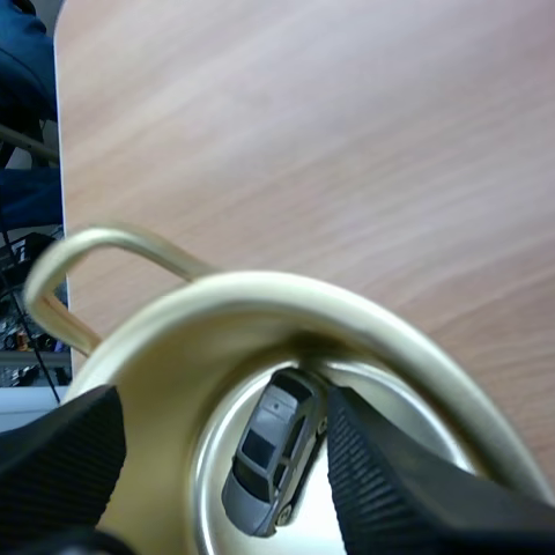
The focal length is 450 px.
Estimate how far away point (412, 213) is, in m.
0.181
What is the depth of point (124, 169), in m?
0.273
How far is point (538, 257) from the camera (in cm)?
15.6
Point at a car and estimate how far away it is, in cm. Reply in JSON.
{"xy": [286, 428], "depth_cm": 16.3}
